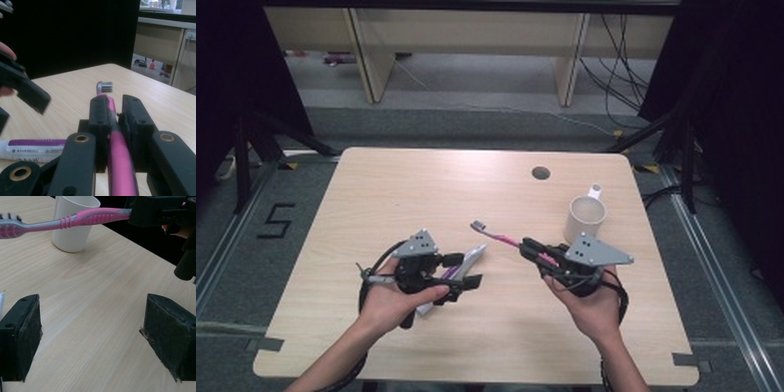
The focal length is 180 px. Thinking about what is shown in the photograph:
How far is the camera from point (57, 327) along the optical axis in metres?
0.235

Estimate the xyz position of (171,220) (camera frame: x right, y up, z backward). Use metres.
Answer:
(0.060, 0.061, -0.157)

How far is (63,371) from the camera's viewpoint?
19.9 cm

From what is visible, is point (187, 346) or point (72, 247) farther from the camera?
point (72, 247)

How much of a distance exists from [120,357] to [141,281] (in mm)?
187

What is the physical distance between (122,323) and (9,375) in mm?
227

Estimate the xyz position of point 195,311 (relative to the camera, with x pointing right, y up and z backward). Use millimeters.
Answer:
(182, -33, -367)

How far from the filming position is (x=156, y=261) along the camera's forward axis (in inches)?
18.33

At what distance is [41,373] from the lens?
0.622ft

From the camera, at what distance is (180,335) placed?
74mm

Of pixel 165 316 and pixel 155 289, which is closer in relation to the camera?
pixel 165 316

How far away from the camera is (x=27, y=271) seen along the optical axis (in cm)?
28.8

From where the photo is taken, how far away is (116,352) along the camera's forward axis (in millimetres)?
241

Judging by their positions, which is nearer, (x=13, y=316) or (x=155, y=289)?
(x=13, y=316)

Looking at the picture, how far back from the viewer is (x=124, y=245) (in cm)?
47.0

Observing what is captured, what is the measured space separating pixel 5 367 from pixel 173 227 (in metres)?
0.190

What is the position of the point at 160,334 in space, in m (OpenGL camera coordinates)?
(0.028, -0.018, -0.087)

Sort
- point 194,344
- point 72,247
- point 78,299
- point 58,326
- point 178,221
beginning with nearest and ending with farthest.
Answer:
point 194,344
point 178,221
point 58,326
point 78,299
point 72,247

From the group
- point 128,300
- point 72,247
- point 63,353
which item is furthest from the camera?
point 72,247

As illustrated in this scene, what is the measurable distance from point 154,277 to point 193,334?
35.0 centimetres

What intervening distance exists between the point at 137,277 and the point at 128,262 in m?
0.051

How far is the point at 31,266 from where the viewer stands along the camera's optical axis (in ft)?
0.981

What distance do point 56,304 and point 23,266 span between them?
93mm
